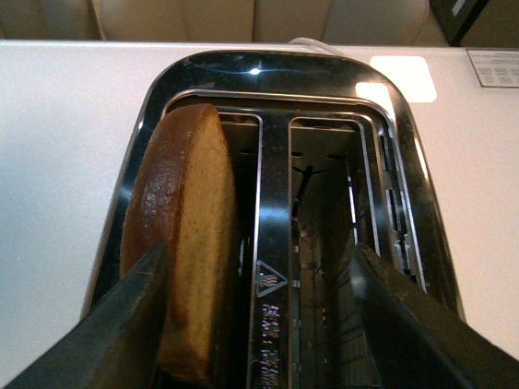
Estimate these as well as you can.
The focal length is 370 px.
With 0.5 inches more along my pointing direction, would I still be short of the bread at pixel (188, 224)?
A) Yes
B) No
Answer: A
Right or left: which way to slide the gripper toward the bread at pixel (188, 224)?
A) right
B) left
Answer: B
